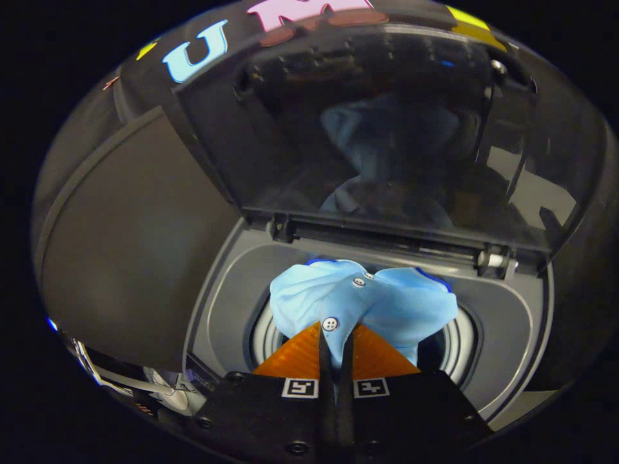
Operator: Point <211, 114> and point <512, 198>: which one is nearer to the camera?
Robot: point <512, 198>
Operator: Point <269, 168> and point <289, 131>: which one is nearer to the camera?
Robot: point <289, 131>
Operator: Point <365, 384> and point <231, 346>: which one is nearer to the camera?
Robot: point <365, 384>
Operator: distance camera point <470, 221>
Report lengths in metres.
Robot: roughly 0.155 m
